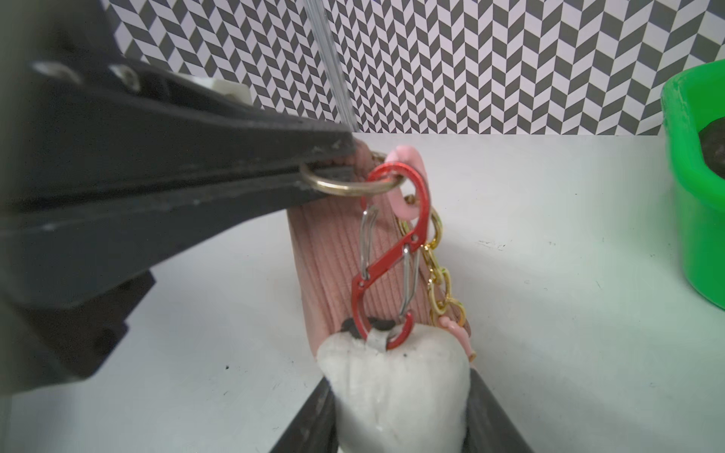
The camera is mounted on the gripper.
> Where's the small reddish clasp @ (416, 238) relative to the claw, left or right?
Right
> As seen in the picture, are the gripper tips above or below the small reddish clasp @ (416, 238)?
Below
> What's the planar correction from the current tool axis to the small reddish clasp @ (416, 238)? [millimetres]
Right: 12 millimetres and up: 49 millimetres
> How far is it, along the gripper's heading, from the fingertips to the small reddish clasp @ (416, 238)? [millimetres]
Around 14 millimetres
